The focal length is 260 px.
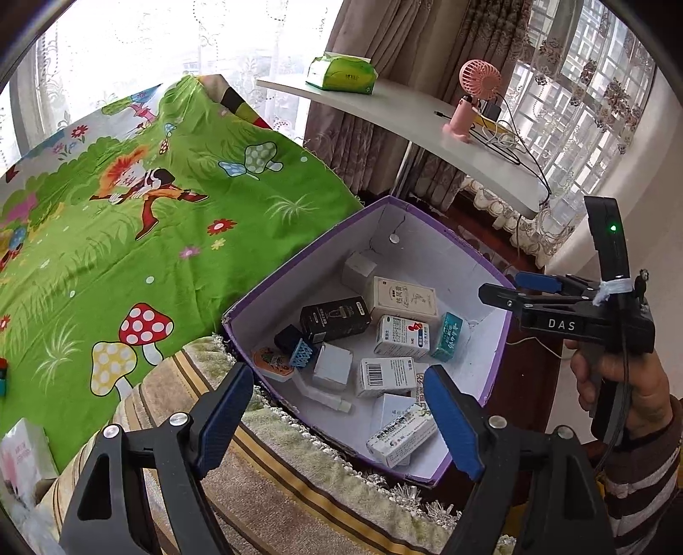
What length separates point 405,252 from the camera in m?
0.420

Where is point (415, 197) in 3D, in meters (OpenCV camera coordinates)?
(0.537, -0.665, 1.638)

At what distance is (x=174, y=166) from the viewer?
0.331m

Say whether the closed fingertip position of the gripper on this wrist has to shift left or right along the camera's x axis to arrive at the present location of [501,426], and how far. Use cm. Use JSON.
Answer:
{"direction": "right", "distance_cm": 5.4}

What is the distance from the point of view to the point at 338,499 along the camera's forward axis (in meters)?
0.107

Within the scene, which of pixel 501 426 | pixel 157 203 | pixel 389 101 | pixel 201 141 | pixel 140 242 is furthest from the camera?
pixel 389 101

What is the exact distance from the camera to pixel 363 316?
0.331 meters

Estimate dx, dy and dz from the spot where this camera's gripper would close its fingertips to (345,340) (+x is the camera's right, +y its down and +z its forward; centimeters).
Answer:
(1.1, 2.5, 21.5)

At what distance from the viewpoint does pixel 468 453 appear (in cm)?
6.3

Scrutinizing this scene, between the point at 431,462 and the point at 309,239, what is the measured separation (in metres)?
0.270

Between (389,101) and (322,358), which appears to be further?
(389,101)

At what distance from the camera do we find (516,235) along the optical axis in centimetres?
125.6

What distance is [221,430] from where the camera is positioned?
0.251 feet

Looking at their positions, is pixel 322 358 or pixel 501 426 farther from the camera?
pixel 322 358

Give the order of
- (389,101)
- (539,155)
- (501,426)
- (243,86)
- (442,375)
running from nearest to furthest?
1. (501,426)
2. (442,375)
3. (389,101)
4. (243,86)
5. (539,155)

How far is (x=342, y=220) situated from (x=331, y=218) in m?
0.014

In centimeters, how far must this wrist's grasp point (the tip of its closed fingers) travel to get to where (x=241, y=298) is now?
13.5

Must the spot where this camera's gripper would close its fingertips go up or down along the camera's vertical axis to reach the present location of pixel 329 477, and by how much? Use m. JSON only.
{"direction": "down", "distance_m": 0.066}

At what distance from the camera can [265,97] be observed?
55.6cm

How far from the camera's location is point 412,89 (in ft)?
2.405

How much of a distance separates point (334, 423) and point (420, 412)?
100mm

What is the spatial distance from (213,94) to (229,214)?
246 millimetres

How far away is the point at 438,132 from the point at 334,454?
514 millimetres

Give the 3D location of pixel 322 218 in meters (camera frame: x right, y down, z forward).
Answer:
(-0.018, -0.097, 0.321)

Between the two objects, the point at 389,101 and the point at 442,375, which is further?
the point at 389,101

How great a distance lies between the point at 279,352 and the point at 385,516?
0.228 meters

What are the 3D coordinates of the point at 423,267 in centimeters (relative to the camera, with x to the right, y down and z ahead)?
(14.2, -4.6, 41.3)
